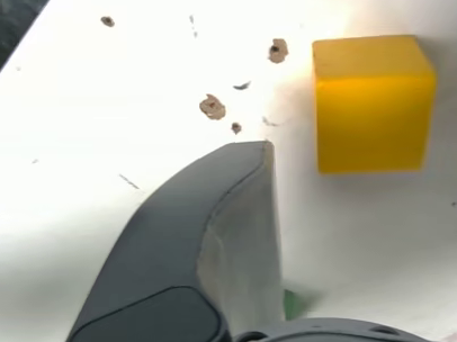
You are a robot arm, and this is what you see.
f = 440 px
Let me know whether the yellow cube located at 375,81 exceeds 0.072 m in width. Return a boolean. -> False
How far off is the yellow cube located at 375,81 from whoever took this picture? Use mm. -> 147 mm
